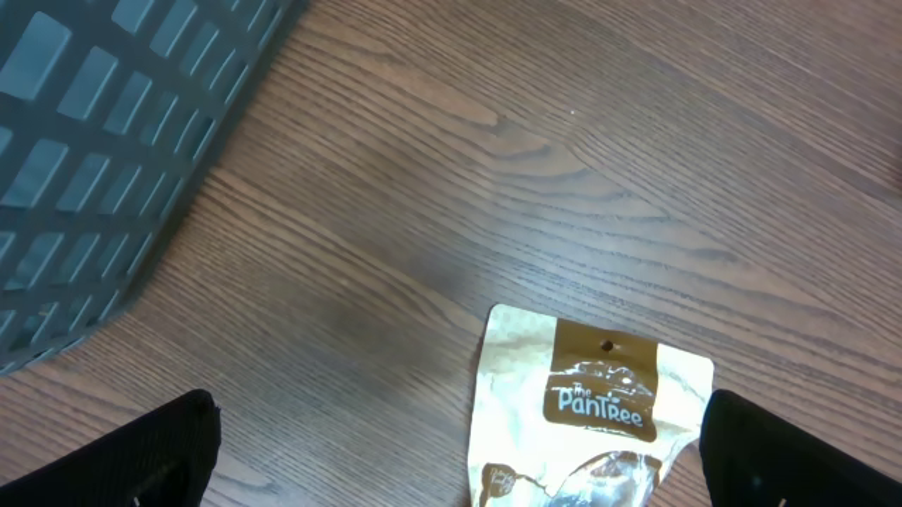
How far ahead along the tool axis is the beige Pantree pouch from the TCP? [meters] No need to be exact. Return JSON.
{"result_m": 0.14}
so is the beige Pantree pouch left of the tool tip or what
Return JSON.
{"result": false}
